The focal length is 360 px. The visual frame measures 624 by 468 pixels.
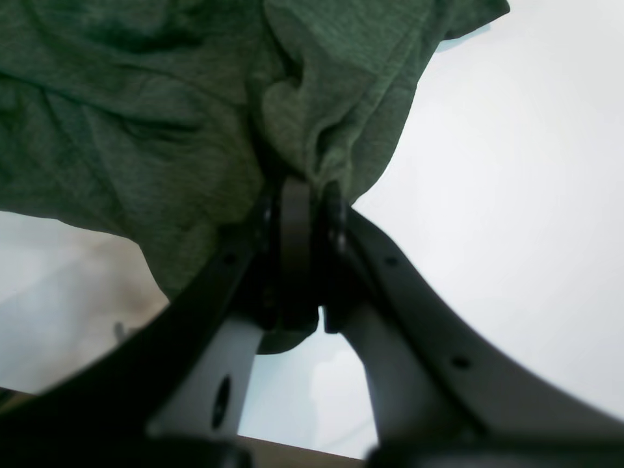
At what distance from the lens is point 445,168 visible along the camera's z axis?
7.73 inches

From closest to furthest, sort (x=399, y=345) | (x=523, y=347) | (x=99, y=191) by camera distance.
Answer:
(x=399, y=345)
(x=99, y=191)
(x=523, y=347)

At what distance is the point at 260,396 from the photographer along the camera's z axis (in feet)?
0.734

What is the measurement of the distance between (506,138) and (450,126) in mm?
32

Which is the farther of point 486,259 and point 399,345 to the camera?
point 486,259

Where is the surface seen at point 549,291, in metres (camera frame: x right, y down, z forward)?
(0.146, 0.035, 0.220)

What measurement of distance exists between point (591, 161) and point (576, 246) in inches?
1.97

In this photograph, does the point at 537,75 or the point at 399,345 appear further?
the point at 537,75

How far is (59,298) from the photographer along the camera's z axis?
19.6cm

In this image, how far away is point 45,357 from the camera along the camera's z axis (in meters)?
0.205

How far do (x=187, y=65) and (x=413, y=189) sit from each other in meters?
0.128

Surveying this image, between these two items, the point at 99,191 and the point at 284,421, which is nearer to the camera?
the point at 99,191

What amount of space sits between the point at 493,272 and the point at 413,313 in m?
0.173

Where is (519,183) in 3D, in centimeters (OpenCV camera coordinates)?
(11.7, -2.8, 20.1)

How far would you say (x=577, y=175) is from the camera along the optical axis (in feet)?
0.664

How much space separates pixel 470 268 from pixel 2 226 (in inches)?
10.23

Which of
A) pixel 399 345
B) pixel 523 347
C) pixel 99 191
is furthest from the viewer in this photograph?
pixel 523 347

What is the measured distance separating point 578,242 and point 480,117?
0.326ft

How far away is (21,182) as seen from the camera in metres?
0.159

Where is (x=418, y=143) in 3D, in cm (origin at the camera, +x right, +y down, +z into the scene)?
(5.7, -4.9, 19.2)

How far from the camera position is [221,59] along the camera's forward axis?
157mm

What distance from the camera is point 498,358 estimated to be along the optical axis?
0.189ft

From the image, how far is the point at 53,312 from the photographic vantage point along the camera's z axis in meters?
0.198
